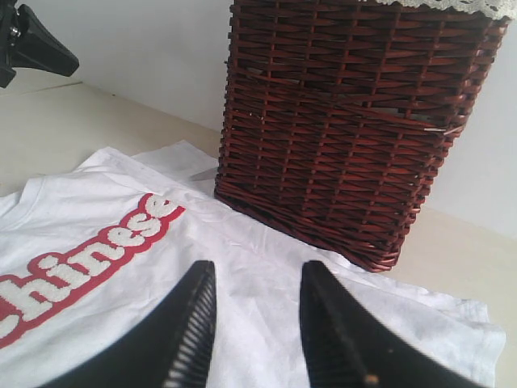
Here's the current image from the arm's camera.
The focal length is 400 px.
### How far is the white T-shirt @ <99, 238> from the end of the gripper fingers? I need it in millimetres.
375mm

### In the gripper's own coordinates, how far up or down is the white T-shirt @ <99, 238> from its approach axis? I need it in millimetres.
down: 149mm

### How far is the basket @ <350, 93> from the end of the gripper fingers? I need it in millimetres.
351mm

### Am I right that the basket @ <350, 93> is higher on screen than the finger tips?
yes

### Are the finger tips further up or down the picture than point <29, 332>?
up

